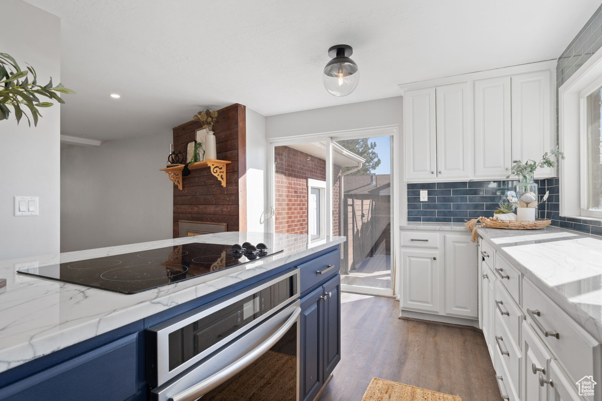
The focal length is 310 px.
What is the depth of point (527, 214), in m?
2.357
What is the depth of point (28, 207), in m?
1.783
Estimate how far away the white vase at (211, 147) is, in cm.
380.9
